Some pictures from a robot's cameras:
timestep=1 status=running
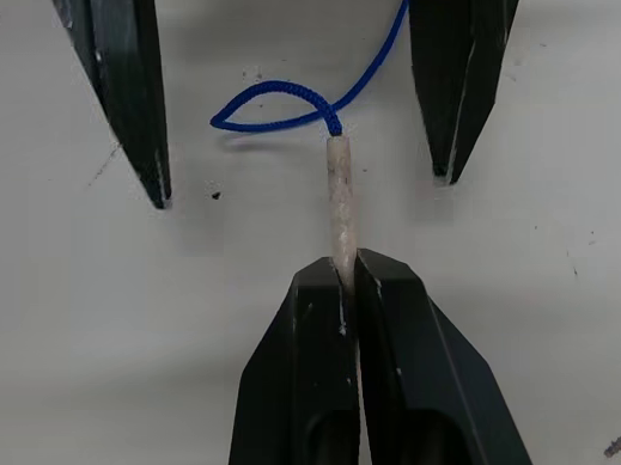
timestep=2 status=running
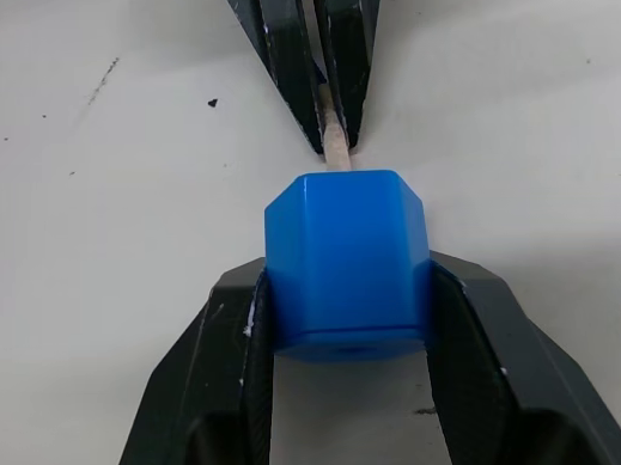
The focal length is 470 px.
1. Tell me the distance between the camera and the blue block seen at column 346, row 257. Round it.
Approx. 3in
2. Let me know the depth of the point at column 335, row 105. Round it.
Approx. 4in
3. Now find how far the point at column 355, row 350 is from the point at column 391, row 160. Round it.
Approx. 2in
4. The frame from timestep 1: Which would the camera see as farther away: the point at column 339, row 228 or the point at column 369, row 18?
The point at column 369, row 18
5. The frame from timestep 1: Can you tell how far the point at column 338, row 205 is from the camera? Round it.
Approx. 4in
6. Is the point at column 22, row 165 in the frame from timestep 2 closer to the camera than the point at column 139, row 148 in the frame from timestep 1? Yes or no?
No
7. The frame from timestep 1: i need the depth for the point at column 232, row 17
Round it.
Approx. 6in
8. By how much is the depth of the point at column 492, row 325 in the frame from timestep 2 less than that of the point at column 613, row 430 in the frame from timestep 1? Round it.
2in
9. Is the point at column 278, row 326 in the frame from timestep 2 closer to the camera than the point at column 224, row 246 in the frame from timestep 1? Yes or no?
Yes
